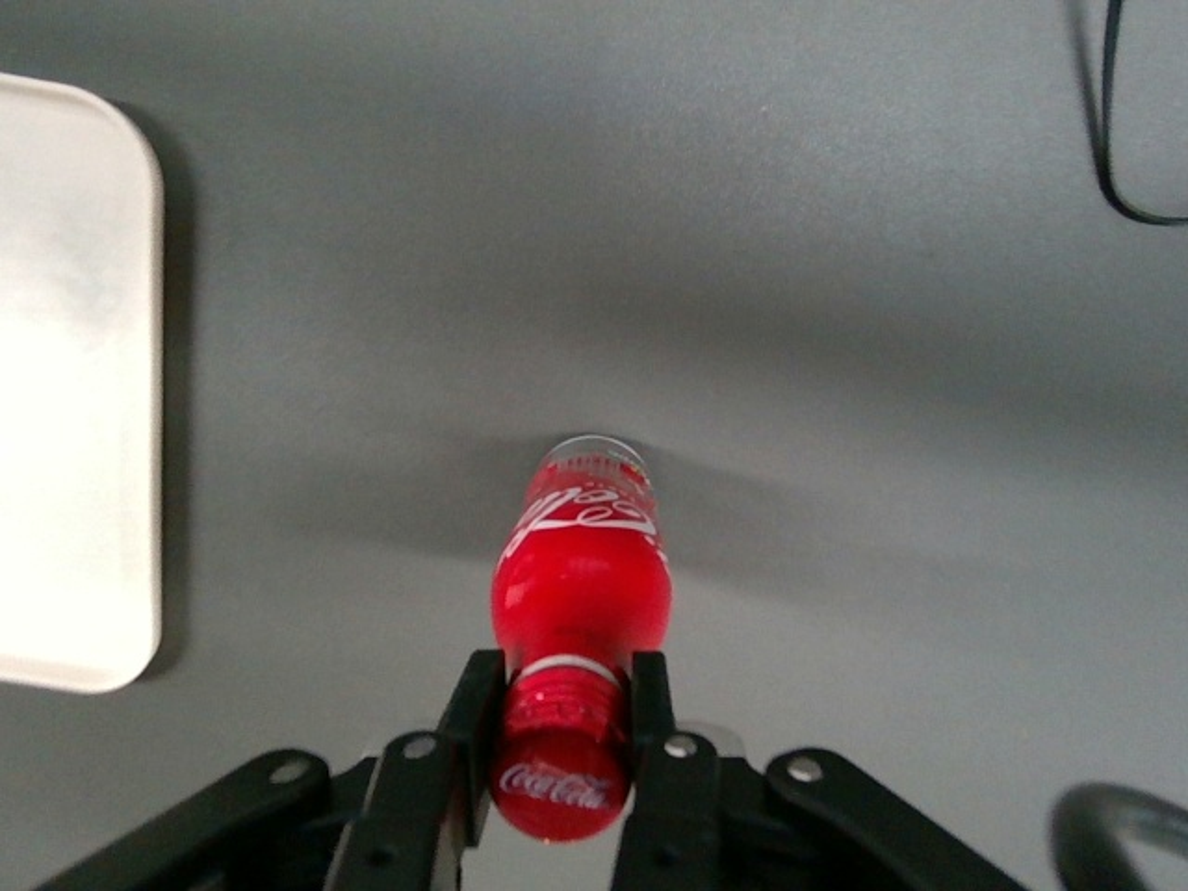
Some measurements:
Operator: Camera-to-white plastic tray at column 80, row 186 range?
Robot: About 28.4 cm.
